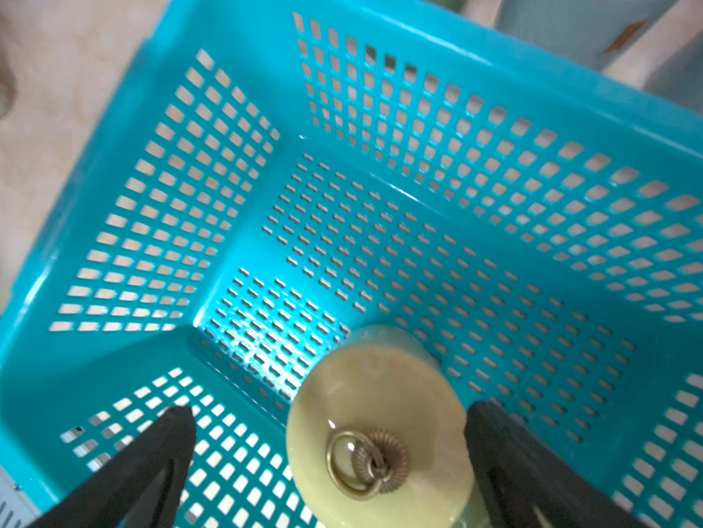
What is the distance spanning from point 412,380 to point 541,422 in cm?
13.4

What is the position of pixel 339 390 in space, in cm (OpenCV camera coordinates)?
(-0.6, 5.0, 12.7)

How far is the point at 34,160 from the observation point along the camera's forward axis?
266mm

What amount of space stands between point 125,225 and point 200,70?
3.59 inches

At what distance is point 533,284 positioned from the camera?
211 mm

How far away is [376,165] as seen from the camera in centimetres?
21.6

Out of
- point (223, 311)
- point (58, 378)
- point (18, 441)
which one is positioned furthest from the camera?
point (223, 311)

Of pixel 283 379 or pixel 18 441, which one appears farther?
pixel 283 379

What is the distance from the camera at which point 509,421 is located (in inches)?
3.43

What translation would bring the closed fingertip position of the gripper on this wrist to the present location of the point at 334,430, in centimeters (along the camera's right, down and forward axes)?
(0.0, 1.4, 2.7)

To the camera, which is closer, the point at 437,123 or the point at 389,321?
the point at 437,123

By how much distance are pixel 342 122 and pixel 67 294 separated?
18.7 cm

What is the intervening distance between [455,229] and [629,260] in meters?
0.090

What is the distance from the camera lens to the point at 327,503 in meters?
0.122

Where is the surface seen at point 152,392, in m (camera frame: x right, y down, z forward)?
(-0.134, 0.080, 0.188)

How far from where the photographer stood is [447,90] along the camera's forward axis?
0.140 m

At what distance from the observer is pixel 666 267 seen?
0.500ft

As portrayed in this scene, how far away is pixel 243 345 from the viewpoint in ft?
0.753

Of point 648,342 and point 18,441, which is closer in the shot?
point 18,441

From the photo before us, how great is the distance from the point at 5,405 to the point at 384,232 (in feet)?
0.772

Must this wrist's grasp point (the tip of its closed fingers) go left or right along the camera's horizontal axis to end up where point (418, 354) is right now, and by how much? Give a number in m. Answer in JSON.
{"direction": "right", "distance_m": 0.038}

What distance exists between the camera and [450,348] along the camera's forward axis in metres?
0.213

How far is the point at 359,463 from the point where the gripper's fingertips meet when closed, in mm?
33

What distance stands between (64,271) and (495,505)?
0.673 ft

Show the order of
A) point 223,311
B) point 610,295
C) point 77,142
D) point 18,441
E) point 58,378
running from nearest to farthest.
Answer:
point 18,441 → point 58,378 → point 610,295 → point 223,311 → point 77,142

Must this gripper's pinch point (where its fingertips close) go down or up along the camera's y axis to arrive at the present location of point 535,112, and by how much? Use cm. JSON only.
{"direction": "up", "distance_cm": 10.5}

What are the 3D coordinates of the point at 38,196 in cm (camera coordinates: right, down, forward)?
(-30.7, -6.2, 26.3)
